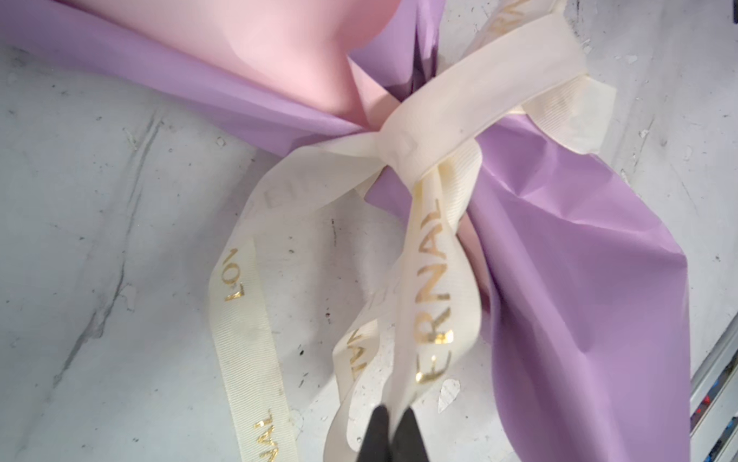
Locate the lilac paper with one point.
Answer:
(587,272)

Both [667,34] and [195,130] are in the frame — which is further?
[667,34]

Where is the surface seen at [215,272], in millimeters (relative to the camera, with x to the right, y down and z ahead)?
(-72, 18, 179)

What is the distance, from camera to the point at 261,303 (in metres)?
0.183

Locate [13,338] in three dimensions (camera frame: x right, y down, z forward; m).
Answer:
(-0.148, 0.042, 0.165)

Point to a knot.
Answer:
[407, 142]

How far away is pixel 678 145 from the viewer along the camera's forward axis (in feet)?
0.774

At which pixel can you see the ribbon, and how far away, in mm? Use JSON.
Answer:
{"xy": [245, 334], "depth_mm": 182}

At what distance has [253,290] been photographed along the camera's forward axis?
0.599ft

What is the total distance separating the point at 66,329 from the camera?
0.168m

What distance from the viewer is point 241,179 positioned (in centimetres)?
18.2

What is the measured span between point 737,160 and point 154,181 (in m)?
0.374

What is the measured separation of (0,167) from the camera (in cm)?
16.4

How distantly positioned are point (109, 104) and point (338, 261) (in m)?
0.122

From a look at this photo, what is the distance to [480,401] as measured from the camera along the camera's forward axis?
205 millimetres

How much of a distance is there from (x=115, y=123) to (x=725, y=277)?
382mm

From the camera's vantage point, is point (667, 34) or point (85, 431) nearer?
point (85, 431)

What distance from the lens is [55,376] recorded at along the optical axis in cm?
16.7

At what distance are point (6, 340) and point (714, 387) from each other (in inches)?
16.21
